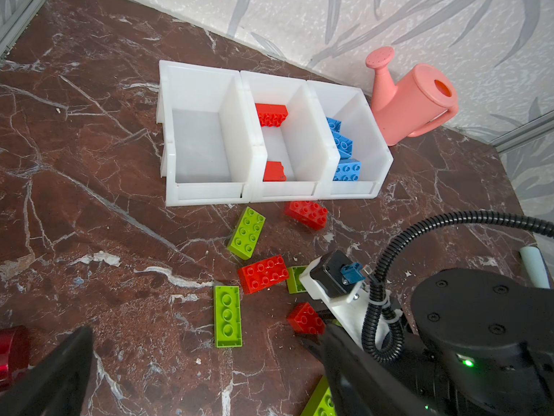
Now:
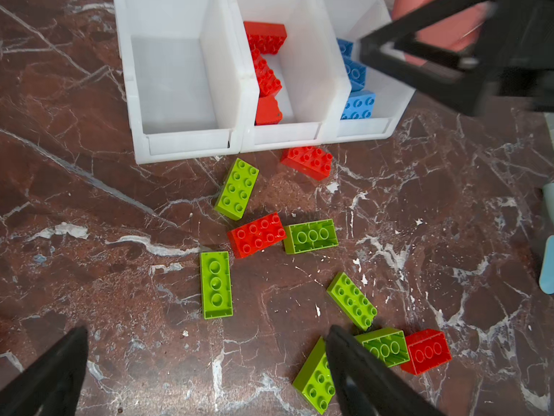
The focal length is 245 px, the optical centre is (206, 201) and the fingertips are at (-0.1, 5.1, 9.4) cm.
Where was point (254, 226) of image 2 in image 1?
[261, 265]
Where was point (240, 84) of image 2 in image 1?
[252, 149]
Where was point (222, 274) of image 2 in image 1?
[233, 307]
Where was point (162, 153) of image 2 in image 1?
[187, 198]
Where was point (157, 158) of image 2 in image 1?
[182, 202]
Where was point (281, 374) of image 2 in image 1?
[285, 410]
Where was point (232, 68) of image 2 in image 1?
[246, 137]
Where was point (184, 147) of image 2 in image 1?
[205, 195]
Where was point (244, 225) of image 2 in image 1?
[253, 264]
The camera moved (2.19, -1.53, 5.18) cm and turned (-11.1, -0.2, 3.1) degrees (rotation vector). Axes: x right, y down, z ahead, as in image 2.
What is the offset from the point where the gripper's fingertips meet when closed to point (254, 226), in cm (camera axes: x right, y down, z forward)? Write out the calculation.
In image 1: (261, 265)
Lens distortion: small, but non-square pixels can throw off triangulation
Estimated depth ≈ 27.9 cm
Right of the camera ≈ 5.5 cm
Down from the camera ≈ 2.6 cm
Offset = (right, down, depth) - fingertips = (5.5, 2.6, 27.9) - (-0.1, 5.1, 9.4) = (5.6, -2.5, 18.5) cm
Between the fingers? no
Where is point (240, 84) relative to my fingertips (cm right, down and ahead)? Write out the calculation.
In image 1: (252, 149)
Lens distortion: small, but non-square pixels can throw off triangulation
Estimated depth ≈ 24.9 cm
Right of the camera ≈ 3.5 cm
Down from the camera ≈ -11.1 cm
Offset = (right, down, depth) - fingertips = (3.5, -11.1, 24.9) - (-0.1, 5.1, 9.4) = (3.6, -16.2, 15.5) cm
Between the fingers? no
